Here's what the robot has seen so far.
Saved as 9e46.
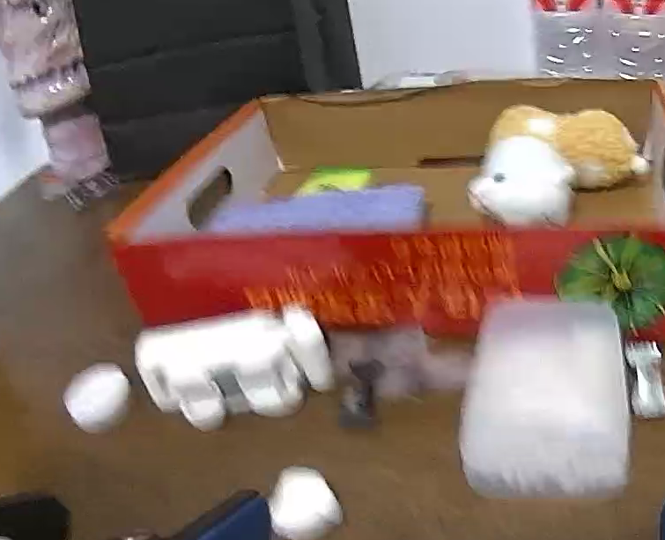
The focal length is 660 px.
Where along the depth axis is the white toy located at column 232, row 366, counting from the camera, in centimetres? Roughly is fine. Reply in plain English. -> In camera coordinates, the white toy located at column 232, row 366 has a depth of 31 cm.
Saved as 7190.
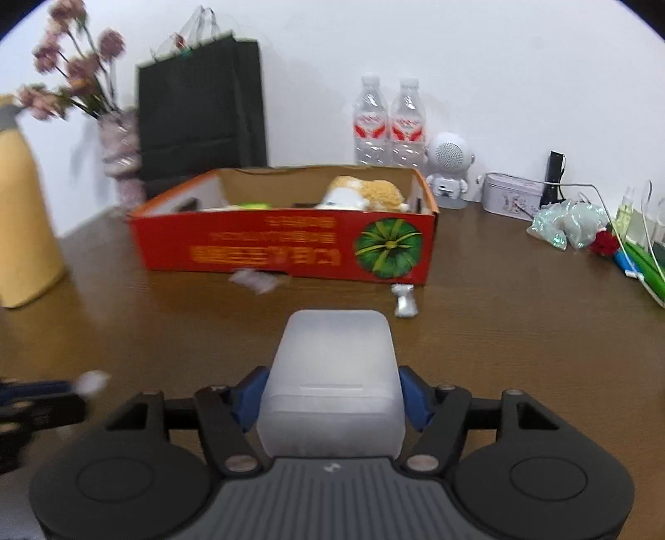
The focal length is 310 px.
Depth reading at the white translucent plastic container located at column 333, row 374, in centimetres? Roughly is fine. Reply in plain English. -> The distance between the lens and the white translucent plastic container located at column 333, row 374 is 11 cm.
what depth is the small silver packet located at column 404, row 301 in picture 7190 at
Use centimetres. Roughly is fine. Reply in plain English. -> Relative to the camera, the small silver packet located at column 404, row 301 in picture 7190 sits at a depth of 25 cm.
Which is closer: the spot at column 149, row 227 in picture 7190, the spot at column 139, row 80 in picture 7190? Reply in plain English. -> Of the spot at column 149, row 227 in picture 7190 and the spot at column 139, row 80 in picture 7190, nearest the camera position is the spot at column 149, row 227 in picture 7190.
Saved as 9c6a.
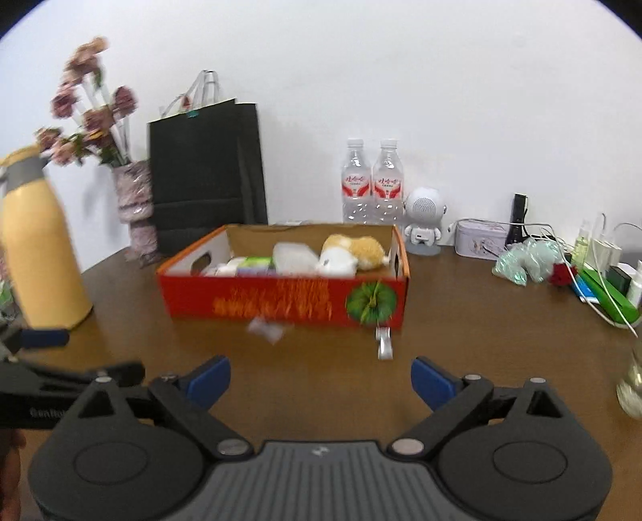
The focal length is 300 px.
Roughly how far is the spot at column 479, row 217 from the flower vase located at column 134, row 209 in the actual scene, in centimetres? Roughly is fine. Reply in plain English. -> In the real scene, the spot at column 479, row 217 and the flower vase located at column 134, row 209 are separated by 80 cm, point to point.
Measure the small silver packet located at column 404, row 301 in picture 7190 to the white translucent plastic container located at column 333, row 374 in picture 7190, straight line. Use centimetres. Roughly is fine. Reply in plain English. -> The 3D distance between the small silver packet located at column 404, row 301 in picture 7190 and the white translucent plastic container located at column 333, row 374 in picture 7190 comes to 15 cm.
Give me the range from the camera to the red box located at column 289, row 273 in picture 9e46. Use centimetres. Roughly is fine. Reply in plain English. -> Measured from the camera, the red box located at column 289, row 273 in picture 9e46 is 34 cm away.
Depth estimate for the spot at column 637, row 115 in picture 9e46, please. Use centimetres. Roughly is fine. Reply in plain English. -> Relative to the camera, the spot at column 637, row 115 in picture 9e46 sits at a depth of 44 cm.
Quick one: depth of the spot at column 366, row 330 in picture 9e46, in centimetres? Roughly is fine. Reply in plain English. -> The camera is separated from the spot at column 366, row 330 in picture 9e46 by 35 cm.
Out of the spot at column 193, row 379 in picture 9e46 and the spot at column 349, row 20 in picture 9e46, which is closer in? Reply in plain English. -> Of the spot at column 193, row 379 in picture 9e46 and the spot at column 349, row 20 in picture 9e46, nearest the camera position is the spot at column 193, row 379 in picture 9e46.
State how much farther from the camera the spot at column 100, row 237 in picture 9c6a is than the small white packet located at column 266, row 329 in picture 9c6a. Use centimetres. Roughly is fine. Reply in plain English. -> Measured from the camera, the spot at column 100, row 237 in picture 9c6a sits behind the small white packet located at column 266, row 329 in picture 9c6a by 44 cm.
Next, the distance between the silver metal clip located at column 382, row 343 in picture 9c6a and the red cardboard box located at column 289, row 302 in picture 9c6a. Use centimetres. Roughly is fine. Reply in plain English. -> The distance from the silver metal clip located at column 382, row 343 in picture 9c6a to the red cardboard box located at column 289, row 302 in picture 9c6a is 12 cm.
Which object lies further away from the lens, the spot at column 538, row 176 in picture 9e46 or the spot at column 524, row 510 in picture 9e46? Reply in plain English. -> Of the pair the spot at column 538, row 176 in picture 9e46 and the spot at column 524, row 510 in picture 9e46, the one farther out is the spot at column 538, row 176 in picture 9e46.
